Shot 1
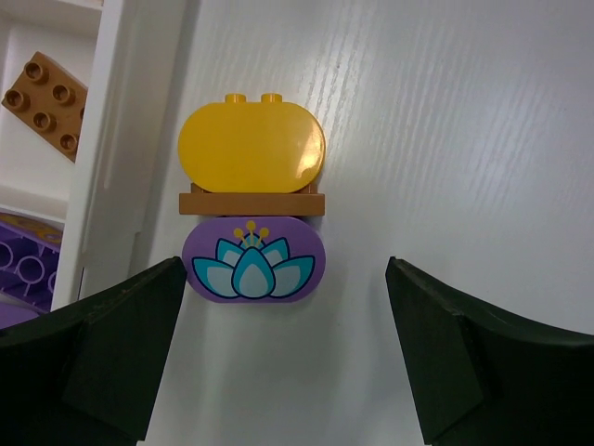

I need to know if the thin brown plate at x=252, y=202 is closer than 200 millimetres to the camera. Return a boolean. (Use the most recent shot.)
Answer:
true
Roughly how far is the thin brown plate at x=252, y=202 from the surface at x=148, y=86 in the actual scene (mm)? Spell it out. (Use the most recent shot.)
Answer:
sixty-eight millimetres
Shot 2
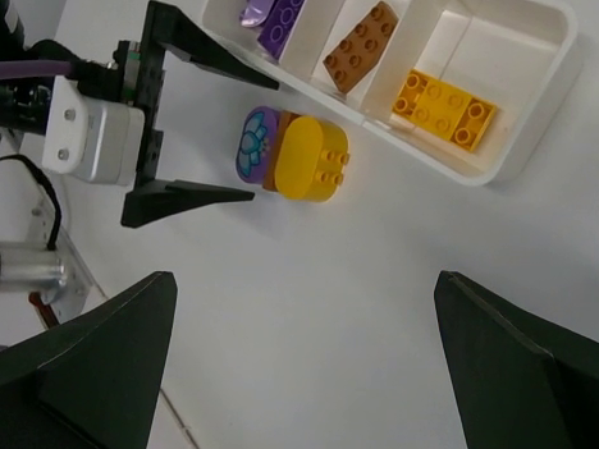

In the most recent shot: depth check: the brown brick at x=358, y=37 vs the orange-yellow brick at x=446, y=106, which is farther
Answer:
the brown brick
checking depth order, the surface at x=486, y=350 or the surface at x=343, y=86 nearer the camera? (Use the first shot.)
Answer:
the surface at x=486, y=350
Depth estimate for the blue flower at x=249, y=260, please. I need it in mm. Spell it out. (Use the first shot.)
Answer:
one hundred fifty-eight millimetres
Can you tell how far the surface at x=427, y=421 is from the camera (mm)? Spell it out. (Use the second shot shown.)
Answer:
three hundred twenty-seven millimetres
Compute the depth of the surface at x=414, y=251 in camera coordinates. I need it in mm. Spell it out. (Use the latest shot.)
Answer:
three hundred thirty-nine millimetres
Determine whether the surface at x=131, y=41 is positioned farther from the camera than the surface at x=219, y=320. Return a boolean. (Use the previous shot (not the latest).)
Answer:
false
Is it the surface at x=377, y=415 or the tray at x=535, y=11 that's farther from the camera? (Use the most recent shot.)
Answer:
the surface at x=377, y=415
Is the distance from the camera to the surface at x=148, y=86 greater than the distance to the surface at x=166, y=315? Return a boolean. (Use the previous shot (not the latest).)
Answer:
true
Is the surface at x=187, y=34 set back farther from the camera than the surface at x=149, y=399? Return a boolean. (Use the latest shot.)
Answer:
true
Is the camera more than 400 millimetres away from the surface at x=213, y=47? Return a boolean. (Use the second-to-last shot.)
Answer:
false
